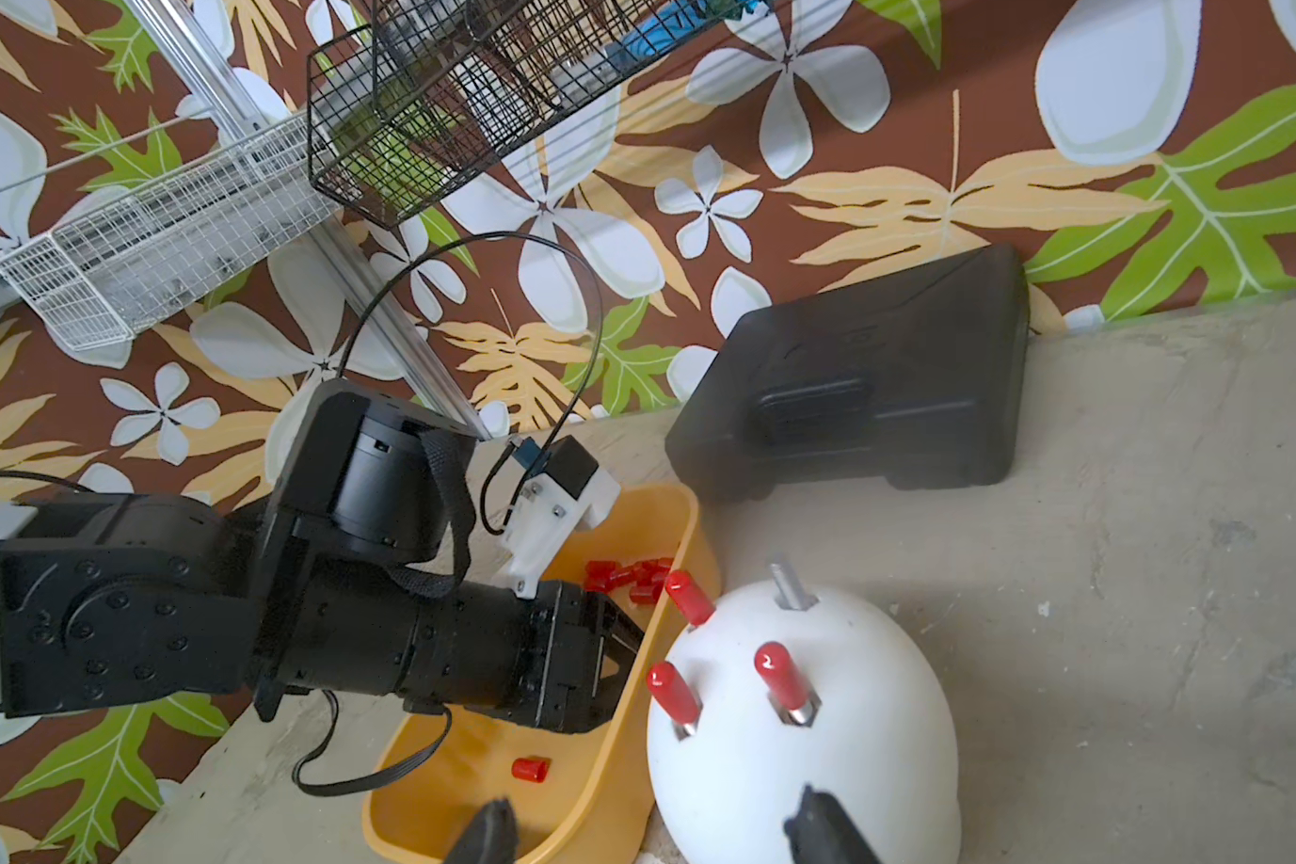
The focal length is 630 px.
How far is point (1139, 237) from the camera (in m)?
0.43
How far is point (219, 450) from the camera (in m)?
0.69
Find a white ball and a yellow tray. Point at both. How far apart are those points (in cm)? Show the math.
White ball: at (733, 775), depth ≈ 20.4 cm
Yellow tray: at (583, 814), depth ≈ 27.5 cm
Gap across the image ≈ 7.4 cm
Depth gap = 27.5 - 20.4 = 7.1 cm
Distance = √(gap across the image² + depth gap²) = √(7.4² + 7.1²) = 10.3 cm
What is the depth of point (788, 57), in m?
0.45
